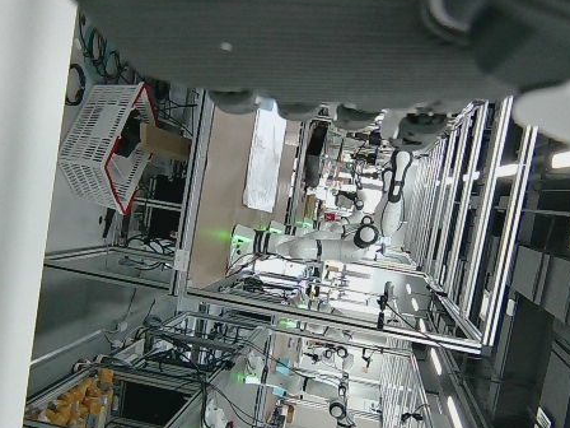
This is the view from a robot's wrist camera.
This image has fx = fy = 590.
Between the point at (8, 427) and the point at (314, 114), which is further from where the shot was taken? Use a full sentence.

Comparing the point at (314, 114) with the point at (8, 427), the object at greater depth is the point at (8, 427).

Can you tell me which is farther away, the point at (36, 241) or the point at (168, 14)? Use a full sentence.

In terms of distance to the camera, between the point at (36, 241) and the point at (168, 14) the larger belongs to the point at (36, 241).

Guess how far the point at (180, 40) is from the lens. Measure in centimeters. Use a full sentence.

From the viewpoint of this photo, the point at (180, 40) is 10.6 centimeters away.

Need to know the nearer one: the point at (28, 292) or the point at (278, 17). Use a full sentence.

From the camera's viewpoint, the closer of the point at (28, 292) and the point at (278, 17) is the point at (278, 17).

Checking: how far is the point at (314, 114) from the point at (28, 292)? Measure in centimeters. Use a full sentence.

The point at (28, 292) lies at a distance from the point at (314, 114) of about 100.0 centimeters.

